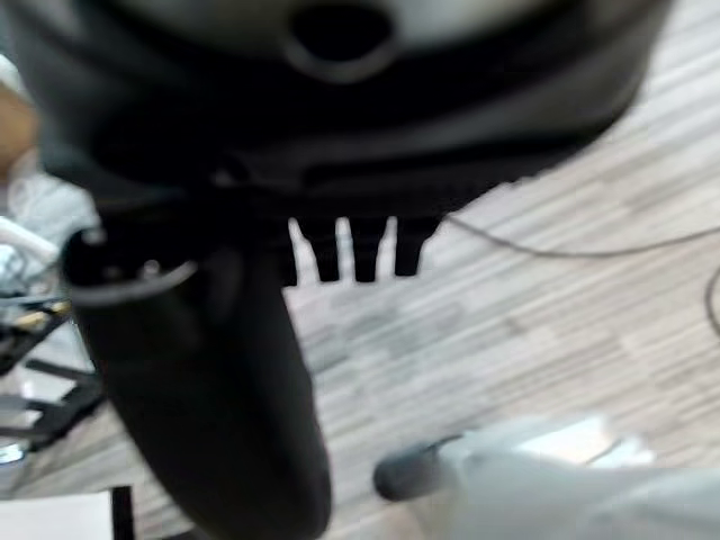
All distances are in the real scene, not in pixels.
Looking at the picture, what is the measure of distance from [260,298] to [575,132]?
0.223 feet

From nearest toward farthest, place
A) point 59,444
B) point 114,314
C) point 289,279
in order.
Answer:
point 114,314
point 289,279
point 59,444

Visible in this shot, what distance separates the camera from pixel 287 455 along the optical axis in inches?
3.10

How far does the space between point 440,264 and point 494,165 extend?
1.923ft

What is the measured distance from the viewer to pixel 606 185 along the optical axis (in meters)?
0.598

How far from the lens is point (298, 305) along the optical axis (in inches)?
27.24

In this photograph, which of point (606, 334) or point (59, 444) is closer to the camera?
point (606, 334)

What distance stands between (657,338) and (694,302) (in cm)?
7.7

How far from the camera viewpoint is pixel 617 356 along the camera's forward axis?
492 millimetres

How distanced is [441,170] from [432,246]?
23.92 inches

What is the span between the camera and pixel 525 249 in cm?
59.6

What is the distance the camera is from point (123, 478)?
0.651 m

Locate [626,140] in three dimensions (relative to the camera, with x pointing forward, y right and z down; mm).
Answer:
(620, 483, -254)

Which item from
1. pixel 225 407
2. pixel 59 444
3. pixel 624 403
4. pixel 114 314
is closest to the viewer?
pixel 114 314

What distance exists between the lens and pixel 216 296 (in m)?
0.063

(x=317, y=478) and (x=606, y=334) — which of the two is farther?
(x=606, y=334)

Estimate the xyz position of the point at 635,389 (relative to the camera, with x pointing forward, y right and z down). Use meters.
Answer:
(0.470, 0.379, 0.151)

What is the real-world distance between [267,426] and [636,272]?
0.633 meters

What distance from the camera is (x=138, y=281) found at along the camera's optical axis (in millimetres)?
58

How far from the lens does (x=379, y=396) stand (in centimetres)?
57.2

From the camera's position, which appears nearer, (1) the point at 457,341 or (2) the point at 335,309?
(1) the point at 457,341

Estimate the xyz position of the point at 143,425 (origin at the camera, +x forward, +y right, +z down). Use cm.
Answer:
(8.7, -5.5, 3.7)

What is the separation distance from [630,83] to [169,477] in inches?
5.56
